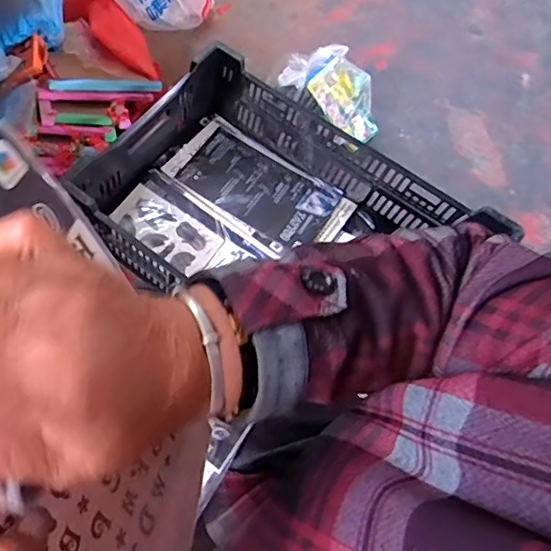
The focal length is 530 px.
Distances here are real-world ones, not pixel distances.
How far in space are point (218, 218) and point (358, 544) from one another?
0.754 metres

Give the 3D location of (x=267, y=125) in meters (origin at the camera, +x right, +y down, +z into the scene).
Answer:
(-0.019, -0.296, 1.032)

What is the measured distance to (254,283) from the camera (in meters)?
0.256

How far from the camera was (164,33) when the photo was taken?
114.1cm

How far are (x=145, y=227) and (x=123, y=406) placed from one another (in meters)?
0.761

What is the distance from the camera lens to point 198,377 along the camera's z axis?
0.234 meters

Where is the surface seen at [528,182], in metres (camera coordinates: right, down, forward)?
(0.503, -0.196, 1.178)

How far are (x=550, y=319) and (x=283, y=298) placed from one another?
0.126 m

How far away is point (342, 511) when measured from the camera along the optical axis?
0.919 feet

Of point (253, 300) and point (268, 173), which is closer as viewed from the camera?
point (253, 300)

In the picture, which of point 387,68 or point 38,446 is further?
point 387,68

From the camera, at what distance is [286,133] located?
1009 mm

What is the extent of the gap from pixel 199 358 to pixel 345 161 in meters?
0.799

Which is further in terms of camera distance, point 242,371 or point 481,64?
point 481,64

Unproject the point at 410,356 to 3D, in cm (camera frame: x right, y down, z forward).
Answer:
(7.3, 4.4, 32.1)

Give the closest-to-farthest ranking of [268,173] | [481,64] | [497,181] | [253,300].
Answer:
1. [253,300]
2. [268,173]
3. [497,181]
4. [481,64]

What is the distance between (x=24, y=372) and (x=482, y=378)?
203 millimetres

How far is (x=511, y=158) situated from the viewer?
1.193 meters

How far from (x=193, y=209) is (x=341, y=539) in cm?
76.0

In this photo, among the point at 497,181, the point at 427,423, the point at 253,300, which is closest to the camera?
the point at 253,300

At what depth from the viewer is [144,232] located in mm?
917

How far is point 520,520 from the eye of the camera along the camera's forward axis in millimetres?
237

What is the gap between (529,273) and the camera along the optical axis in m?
0.311
